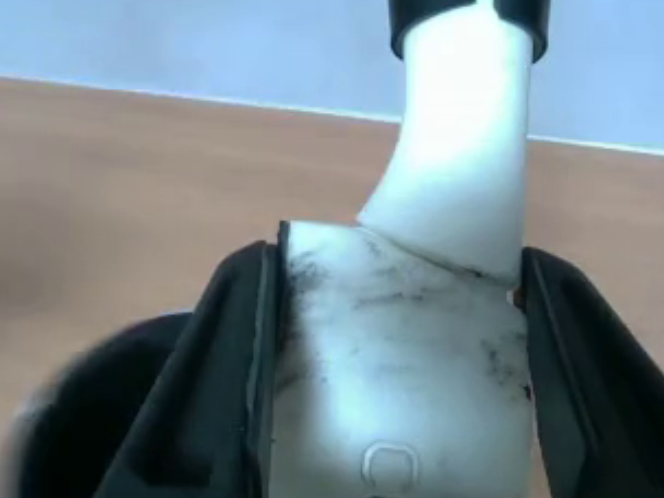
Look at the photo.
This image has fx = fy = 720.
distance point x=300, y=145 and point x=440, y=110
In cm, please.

62.9 cm

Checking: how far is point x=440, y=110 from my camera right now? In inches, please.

5.1 in

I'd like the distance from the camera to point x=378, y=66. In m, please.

0.731 m

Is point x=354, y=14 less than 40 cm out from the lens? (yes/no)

no

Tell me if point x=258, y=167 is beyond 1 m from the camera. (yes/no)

no

